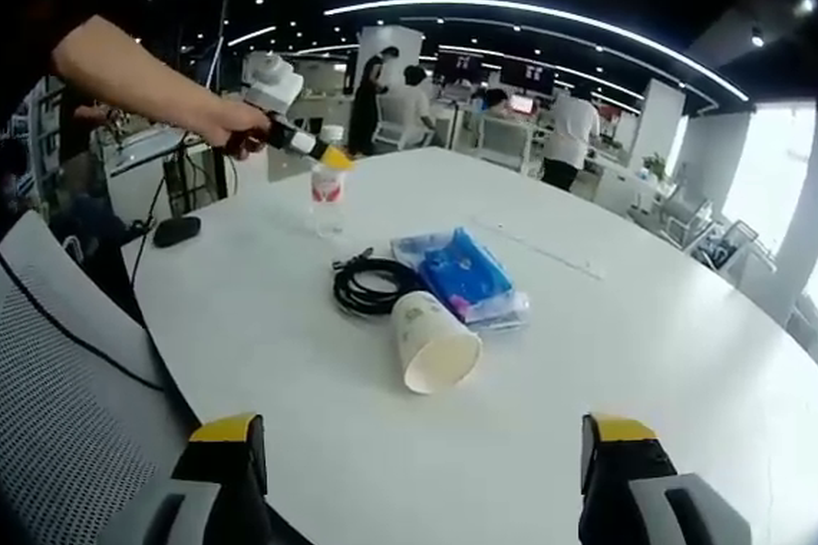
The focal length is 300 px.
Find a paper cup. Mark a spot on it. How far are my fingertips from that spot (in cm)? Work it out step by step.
Where the fingertips would meet: pixel (447, 411), depth: about 12.8 cm
Paper cup: pixel (438, 350), depth: about 25.2 cm
Ahead = object depth - fingertip depth = 25.2 - 12.8 = 12.4 cm
Right of the fingertips: about 0.2 cm
Down from the fingertips: about -0.3 cm
Straight-line distance = sqrt(ahead^2 + right^2 + down^2) = sqrt(12.4^2 + 0.2^2 + (-0.3)^2) = 12.4 cm
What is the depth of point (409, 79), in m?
2.582
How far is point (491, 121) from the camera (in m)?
2.101
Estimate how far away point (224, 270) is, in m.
0.368
